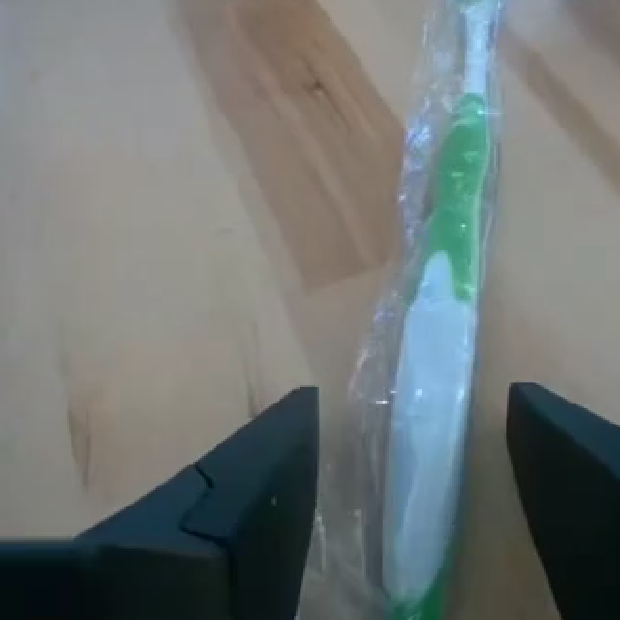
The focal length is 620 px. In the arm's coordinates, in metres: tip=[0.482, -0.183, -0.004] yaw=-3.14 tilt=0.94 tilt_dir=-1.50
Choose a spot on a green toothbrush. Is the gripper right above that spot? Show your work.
Green toothbrush: pixel (432, 327)
Where the gripper would land: (421, 401)
Gap right in the image: about 0.003 m
Gap up in the image: about 0.013 m
Image right, in the arm's axes = (cos(yaw), sin(yaw)) = (cos(-3.14), sin(-3.14)) = (-1.000, -0.002)
Image up, in the arm's axes = (-sin(yaw), cos(yaw)) = (0.002, -1.000)
Move = gap right * image right + gap up * image up = 0.003 * (-1.000, -0.002) + 0.013 * (0.002, -1.000) = (-0.003, -0.013) m
Target = tip + move = (0.482, -0.183) + (-0.003, -0.013) = (0.479, -0.196) m
Length of the move = sqrt((-0.003)^2 + (-0.013)^2) = 0.013 m
Lined up (within 0.02 m)? 0.013 < 0.02, so yes
